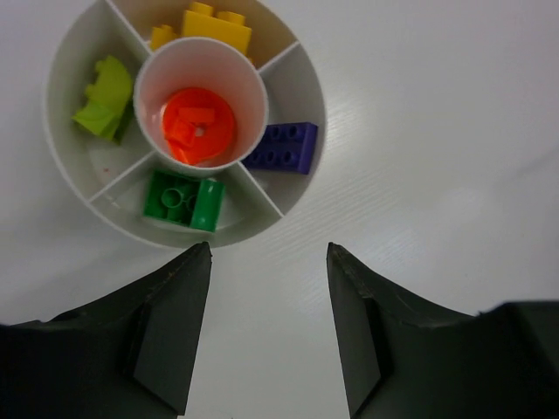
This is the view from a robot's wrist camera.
Suppose the dark green lego at pixel column 181, row 200 moved straight down the image without any sideways drift. Would it end up in the right half of the frame? -> no
After mirroring the image left-to-right, which would appear higher, the dark green lego at pixel column 181, row 200 or the yellow brick at pixel column 225, row 28? -> the yellow brick
If the camera had to face the dark green lego at pixel column 181, row 200 squarely, which way would it rotate, left or right? -> left
